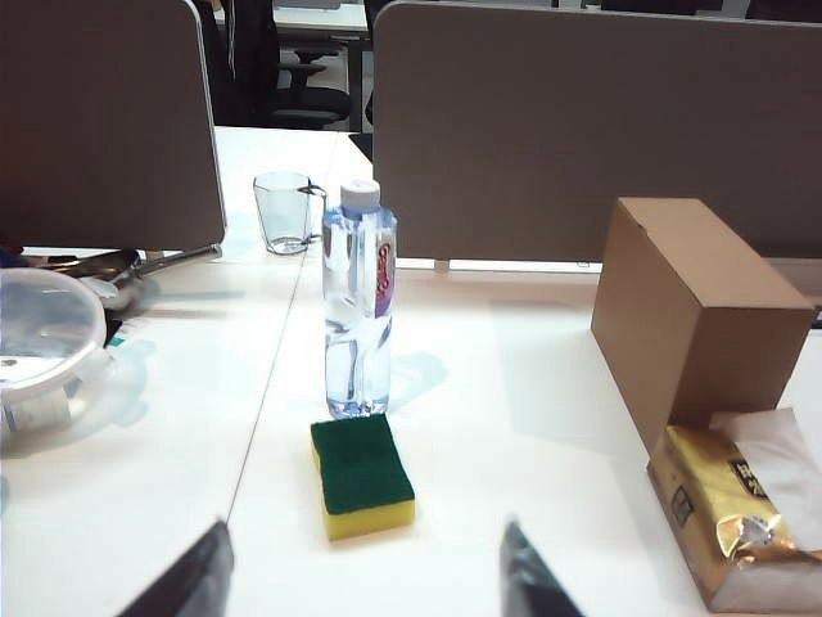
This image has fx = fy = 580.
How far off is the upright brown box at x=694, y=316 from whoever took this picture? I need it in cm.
Approximately 46.0 cm.
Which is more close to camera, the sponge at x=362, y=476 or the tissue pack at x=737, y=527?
The tissue pack.
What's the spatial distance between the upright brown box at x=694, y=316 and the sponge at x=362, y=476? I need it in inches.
Approximately 11.5 in.
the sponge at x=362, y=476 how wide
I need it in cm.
Approximately 6.6 cm.
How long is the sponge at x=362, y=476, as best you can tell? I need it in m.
Approximately 0.102 m.
